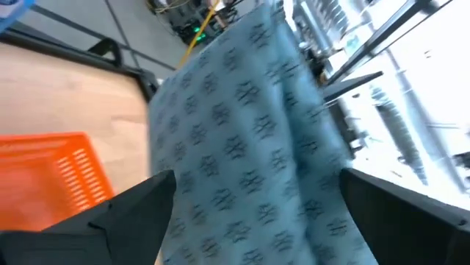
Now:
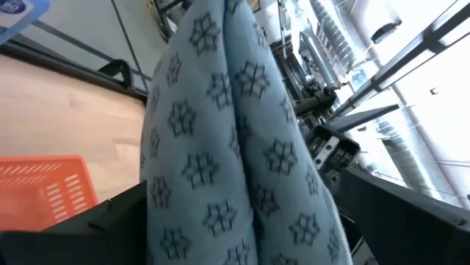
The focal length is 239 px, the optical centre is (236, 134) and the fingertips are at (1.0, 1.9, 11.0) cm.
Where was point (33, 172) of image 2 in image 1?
[44, 148]
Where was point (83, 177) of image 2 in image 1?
[89, 150]
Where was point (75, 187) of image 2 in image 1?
[83, 159]
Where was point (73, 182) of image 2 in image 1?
[81, 155]
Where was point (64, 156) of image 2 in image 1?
[70, 133]
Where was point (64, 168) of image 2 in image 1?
[71, 144]
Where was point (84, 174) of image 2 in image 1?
[90, 148]
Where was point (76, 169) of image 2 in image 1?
[82, 144]
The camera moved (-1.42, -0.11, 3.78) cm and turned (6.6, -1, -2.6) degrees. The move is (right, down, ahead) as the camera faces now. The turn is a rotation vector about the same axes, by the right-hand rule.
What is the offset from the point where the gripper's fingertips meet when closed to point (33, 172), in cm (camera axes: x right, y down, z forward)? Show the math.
Match in image 1: (44, 148)
Lens distortion: small, but the point shifts too little to triangulate reliably
Depth ~ 25.2 cm
Right of the camera ~ -21.8 cm
Down from the camera ~ 4.0 cm
Offset = (right, down, depth) - fingertips = (-21.8, 4.0, 25.2) - (1.0, 1.9, 11.0) = (-22.8, 2.1, 14.2) cm
If I closed now, would that point be between the fingertips? no
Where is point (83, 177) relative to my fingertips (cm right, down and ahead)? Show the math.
Match in image 1: (89, 150)
Lens distortion: small
Without the rotation = (89, 150) rotated by (-6.6, 1, 2.6) degrees = (92, 171)
Disparity in x = 92 - 83 = 9 px, too small to triangulate
Depth ~ 28.0 cm
Right of the camera ~ -18.2 cm
Down from the camera ~ 5.0 cm
Offset = (right, down, depth) - fingertips = (-18.2, 5.0, 28.0) - (1.0, 1.9, 11.0) = (-19.2, 3.1, 17.0) cm
If I closed now, would that point be between the fingertips? no
